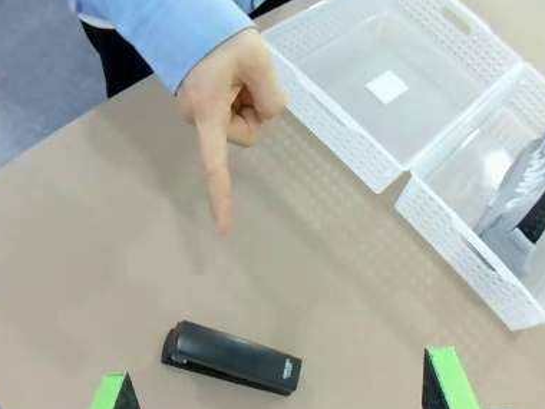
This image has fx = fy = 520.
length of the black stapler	11.7 cm.
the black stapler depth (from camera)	41.3 cm.
